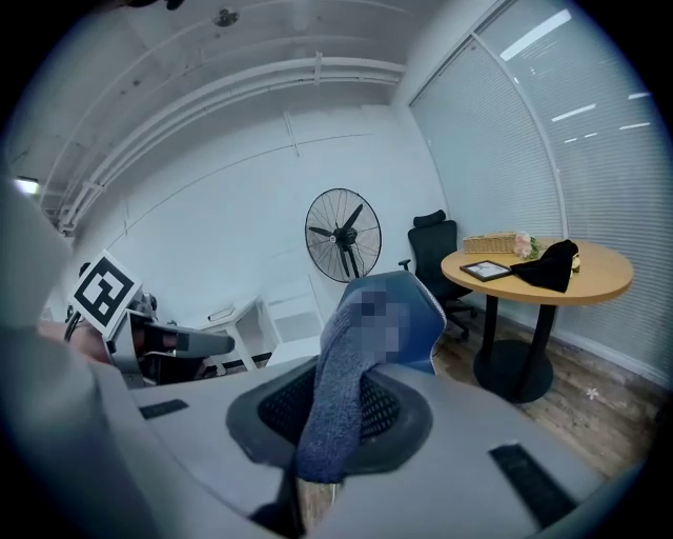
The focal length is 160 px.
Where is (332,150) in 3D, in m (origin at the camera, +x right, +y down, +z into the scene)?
(-0.038, -1.281, 1.411)

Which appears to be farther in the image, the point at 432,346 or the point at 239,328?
the point at 239,328

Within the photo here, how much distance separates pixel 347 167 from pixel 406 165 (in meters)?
0.70

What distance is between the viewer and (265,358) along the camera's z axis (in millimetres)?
1573

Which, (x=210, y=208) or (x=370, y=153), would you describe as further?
(x=370, y=153)

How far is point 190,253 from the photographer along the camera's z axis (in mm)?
1310

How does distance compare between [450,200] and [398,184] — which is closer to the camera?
[450,200]

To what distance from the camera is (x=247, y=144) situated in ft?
4.17

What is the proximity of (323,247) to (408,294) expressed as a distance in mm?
978

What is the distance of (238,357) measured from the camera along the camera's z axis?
153.5 cm

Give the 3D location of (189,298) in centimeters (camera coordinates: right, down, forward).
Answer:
(-159.7, 27.8, 135.2)

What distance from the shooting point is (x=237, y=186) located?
132.1 cm

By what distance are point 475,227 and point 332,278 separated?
1427mm

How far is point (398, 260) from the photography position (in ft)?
5.46

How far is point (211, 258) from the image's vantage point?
1.36 m

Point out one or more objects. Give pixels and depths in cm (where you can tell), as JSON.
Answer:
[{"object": "cloth", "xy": [340, 390]}, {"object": "chair", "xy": [415, 315], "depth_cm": 53.9}]

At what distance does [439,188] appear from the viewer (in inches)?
55.79

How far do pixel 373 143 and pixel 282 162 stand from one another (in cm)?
101.7
